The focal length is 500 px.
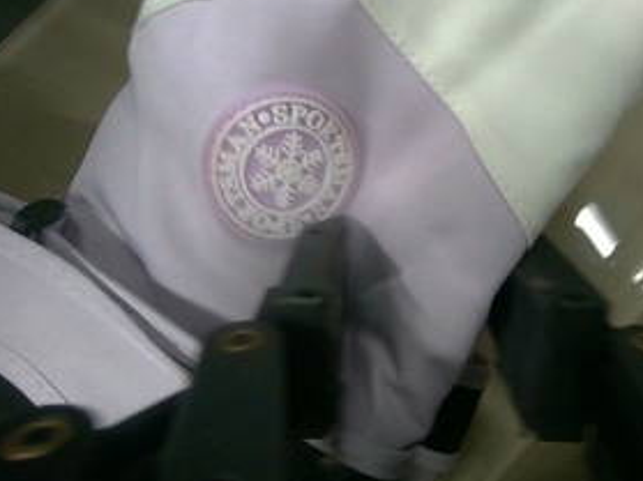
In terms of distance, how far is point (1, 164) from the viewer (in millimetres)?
170

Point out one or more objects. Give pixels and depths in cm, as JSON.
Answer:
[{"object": "round snowflake badge", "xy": [284, 169], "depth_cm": 8.8}]

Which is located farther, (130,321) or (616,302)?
(616,302)

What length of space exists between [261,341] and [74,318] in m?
0.035

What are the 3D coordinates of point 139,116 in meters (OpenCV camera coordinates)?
(-0.033, -0.023, 0.094)

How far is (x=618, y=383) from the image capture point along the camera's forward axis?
64 millimetres

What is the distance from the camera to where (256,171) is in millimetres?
89

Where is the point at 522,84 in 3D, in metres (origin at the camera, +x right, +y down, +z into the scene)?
(0.032, -0.025, 0.078)

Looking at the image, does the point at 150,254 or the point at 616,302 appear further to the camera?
the point at 616,302

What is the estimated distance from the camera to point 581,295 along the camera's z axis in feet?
0.243

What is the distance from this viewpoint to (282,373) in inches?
2.52

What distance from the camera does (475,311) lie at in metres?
0.084

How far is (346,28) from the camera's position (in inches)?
3.16

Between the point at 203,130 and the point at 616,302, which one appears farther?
the point at 616,302

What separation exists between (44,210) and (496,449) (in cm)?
13.2

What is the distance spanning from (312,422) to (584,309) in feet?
0.145

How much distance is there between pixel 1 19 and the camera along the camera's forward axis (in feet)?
0.496
